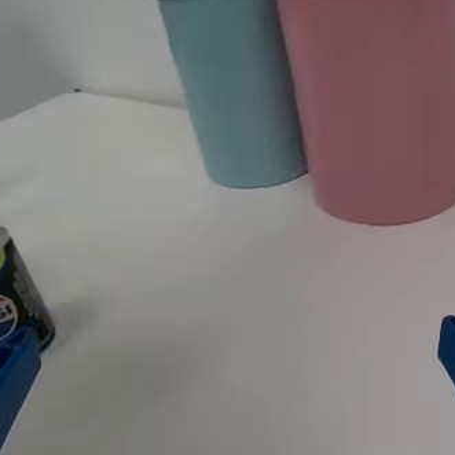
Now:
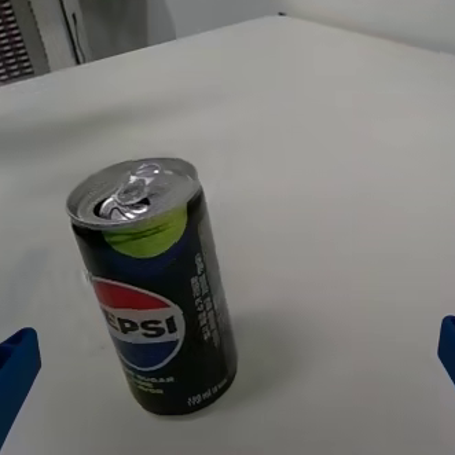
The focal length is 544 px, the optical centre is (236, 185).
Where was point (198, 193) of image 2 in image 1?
[9, 240]
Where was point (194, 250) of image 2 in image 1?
[12, 269]
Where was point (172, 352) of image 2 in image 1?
[13, 325]
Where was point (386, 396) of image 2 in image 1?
[134, 321]
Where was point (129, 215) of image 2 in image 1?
out of view
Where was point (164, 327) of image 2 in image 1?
[5, 311]
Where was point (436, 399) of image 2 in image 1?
[158, 315]
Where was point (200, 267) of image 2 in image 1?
[17, 277]
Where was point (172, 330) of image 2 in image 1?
[10, 312]
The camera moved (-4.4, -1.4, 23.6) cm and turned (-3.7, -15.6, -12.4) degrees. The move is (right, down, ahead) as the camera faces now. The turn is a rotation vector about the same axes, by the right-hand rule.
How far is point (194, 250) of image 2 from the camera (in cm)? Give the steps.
Match in image 1: (12, 269)
Lens distortion: small
Without the rotation = (12, 269) rotated by (3.7, 15.6, 12.4) degrees = (163, 198)
Disparity in y = 198 − 250 = -52 px
Pixels from centre = 198 − 185 = 13 px
Depth = (focal length × move down − pixels from centre × move ahead) ÷ disparity = (544 × (-1.4) − 13 × 23.6) ÷ (-52) = (-761.6 − 306.8) ÷ (-52) = -1068.4 ÷ (-52) = 20.5 cm
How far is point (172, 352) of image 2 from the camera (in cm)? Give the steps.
Match in image 1: (13, 325)
Lens distortion: small
Without the rotation = (13, 325) rotated by (3.7, 15.6, 12.4) degrees = (154, 248)
Disparity in y = 248 − 352 = -104 px
Pixels from centre = 248 − 185 = 63 px
Depth = (focal length × move down − pixels from centre × move ahead) ÷ disparity = (544 × (-1.4) − 63 × 23.6) ÷ (-104) = (-761.6 − 1486.8) ÷ (-104) = -2248.4 ÷ (-104) = 21.6 cm
